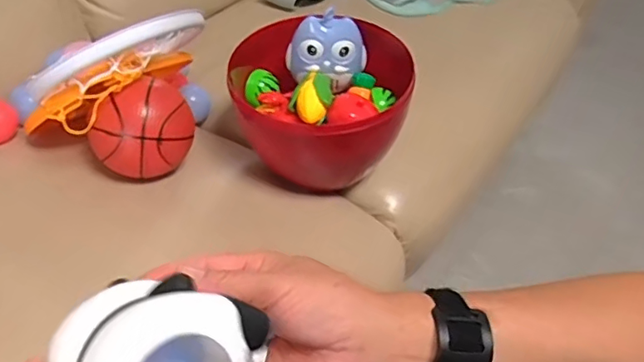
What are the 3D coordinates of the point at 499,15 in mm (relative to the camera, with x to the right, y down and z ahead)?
(368, -343, 1161)

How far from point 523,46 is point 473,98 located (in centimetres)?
20.3

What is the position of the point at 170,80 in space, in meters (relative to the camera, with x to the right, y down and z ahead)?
(-0.221, -0.147, 0.807)

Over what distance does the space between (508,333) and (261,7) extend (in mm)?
783

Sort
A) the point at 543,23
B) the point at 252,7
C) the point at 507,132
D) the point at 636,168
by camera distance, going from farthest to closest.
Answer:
1. the point at 636,168
2. the point at 507,132
3. the point at 543,23
4. the point at 252,7

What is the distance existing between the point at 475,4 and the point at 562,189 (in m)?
0.907

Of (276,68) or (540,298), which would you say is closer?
(540,298)

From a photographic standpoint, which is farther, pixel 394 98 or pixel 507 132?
pixel 507 132

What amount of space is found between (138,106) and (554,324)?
1.448 ft

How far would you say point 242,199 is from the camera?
25.75 inches

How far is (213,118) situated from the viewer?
0.789 metres

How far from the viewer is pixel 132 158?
58.6 centimetres

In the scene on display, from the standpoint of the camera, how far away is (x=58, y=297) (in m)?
0.530

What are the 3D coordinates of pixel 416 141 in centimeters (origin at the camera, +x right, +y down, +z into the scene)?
(27.2, -11.3, 161.2)

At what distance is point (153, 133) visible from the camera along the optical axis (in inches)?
22.42

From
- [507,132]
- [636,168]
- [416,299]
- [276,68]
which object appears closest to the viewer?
[416,299]

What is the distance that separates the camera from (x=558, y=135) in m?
1.686

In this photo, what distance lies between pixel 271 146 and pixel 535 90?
43.40 inches

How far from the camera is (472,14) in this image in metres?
1.135

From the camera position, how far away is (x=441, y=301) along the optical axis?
36.4 centimetres

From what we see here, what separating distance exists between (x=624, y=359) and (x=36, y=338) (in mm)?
471

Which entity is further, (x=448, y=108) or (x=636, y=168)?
(x=636, y=168)

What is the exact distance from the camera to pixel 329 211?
67.5 cm
